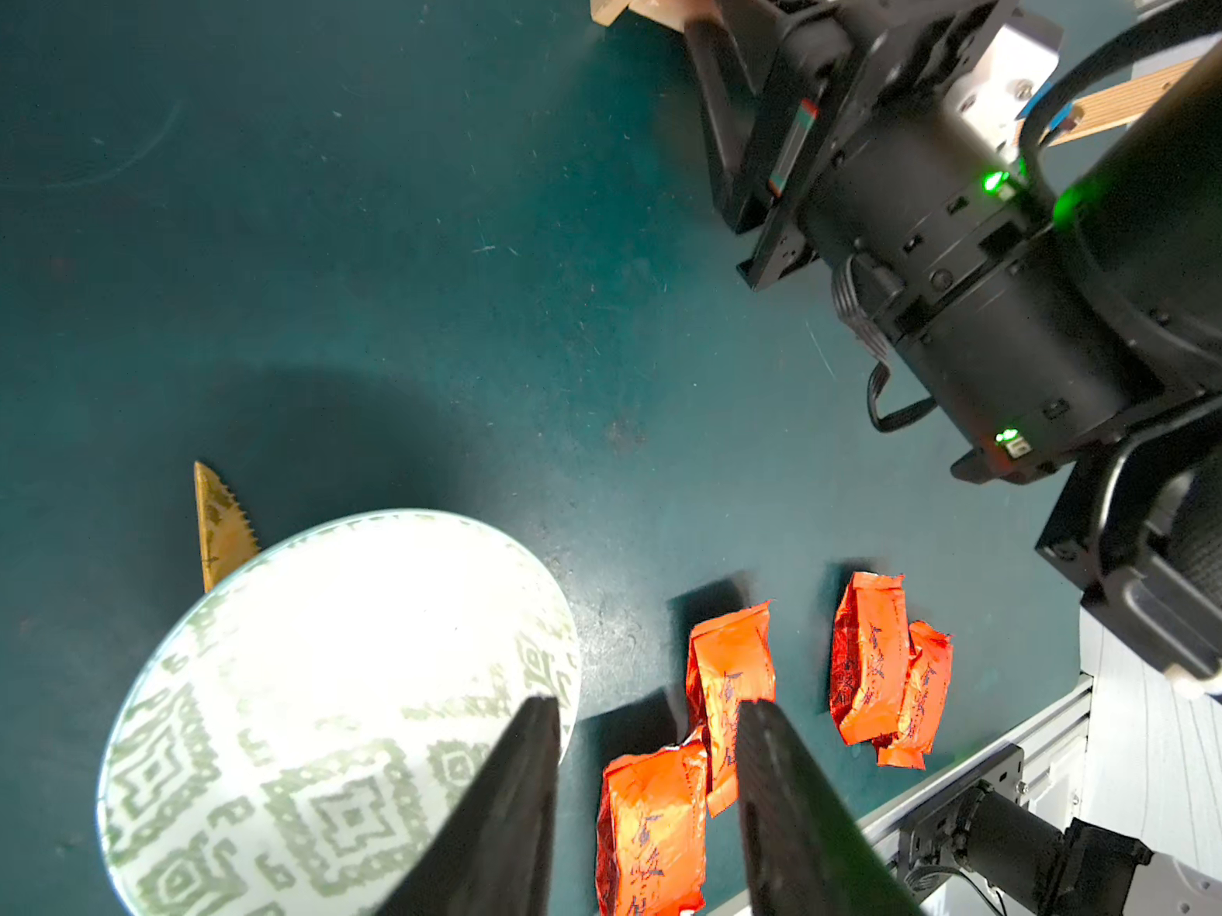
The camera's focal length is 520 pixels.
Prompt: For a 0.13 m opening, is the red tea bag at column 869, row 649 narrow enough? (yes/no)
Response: yes

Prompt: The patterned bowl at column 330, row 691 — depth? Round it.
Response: 0.18 m

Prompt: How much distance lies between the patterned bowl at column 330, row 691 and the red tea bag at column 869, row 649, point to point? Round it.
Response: 0.29 m

